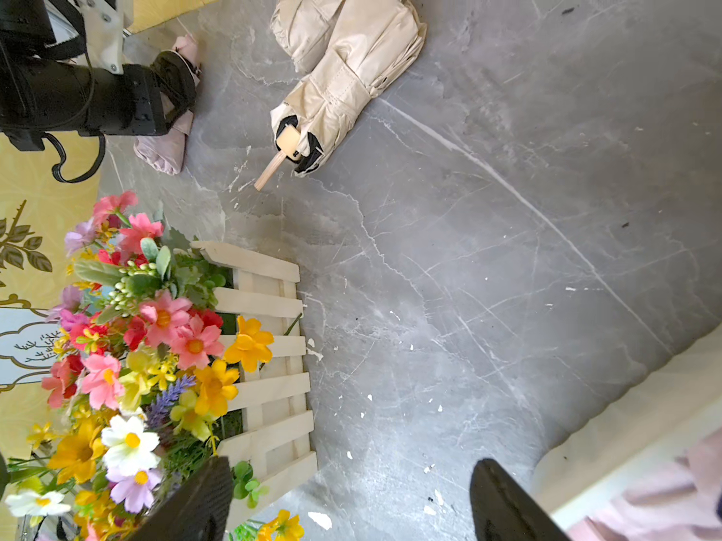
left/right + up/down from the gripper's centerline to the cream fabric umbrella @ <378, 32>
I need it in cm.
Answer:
Right: 2.6 cm and up: 14.9 cm
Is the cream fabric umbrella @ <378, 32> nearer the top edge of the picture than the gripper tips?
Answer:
Yes
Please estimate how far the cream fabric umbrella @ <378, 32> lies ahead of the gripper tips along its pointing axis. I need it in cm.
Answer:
Around 28.2 cm
